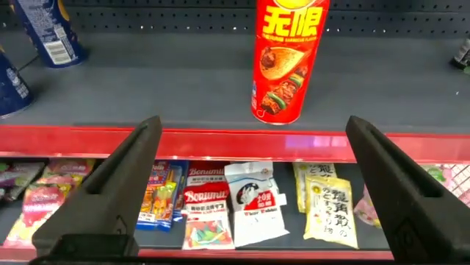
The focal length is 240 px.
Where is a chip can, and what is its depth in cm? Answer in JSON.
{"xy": [42, 15], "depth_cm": 33.6}
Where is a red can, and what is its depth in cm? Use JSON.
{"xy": [291, 19], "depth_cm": 21.4}
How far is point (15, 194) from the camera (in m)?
0.665
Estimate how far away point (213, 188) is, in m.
0.645
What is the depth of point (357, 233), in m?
0.620
